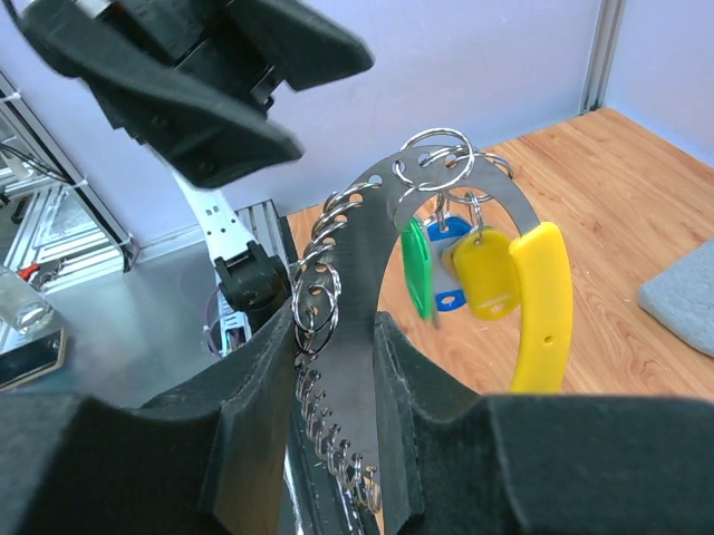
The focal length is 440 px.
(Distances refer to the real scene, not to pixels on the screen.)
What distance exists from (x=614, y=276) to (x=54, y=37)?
2.189 ft

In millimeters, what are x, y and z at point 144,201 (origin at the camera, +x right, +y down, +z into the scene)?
(-394, -120, 813)

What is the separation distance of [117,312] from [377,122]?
590 mm

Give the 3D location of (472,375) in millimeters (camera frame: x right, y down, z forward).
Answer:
(152, 141, 554)

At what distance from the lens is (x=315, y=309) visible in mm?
137

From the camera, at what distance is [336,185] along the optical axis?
905mm

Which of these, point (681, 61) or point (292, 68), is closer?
point (292, 68)

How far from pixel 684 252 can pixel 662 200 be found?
0.118 metres

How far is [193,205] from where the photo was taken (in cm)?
55.5

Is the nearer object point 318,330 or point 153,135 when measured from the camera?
point 318,330

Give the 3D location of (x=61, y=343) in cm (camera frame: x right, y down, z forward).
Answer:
(-48.4, 13.1, 71.2)

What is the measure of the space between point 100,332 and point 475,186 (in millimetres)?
775

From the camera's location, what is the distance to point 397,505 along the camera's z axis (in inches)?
2.64

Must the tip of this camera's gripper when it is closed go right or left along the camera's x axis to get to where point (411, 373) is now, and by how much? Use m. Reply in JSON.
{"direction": "right", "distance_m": 0.018}

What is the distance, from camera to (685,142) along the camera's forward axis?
76.3 centimetres

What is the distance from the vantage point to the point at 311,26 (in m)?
0.184

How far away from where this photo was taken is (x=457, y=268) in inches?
5.67

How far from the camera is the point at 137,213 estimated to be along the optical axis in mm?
826

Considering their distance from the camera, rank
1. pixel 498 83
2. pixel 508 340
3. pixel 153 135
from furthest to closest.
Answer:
1. pixel 498 83
2. pixel 508 340
3. pixel 153 135

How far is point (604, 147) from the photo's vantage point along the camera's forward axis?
0.810m

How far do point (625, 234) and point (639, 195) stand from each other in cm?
10.0

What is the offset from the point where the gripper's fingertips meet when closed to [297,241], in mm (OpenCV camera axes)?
(-97, -63, 653)

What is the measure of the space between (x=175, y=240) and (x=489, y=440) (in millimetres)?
904

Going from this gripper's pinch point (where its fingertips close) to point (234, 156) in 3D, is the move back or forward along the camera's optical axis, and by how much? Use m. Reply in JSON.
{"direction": "forward", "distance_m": 0.050}

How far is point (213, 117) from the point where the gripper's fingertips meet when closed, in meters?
0.097

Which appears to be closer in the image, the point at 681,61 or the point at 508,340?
the point at 508,340

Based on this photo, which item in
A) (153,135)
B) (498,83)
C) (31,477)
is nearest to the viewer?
(31,477)
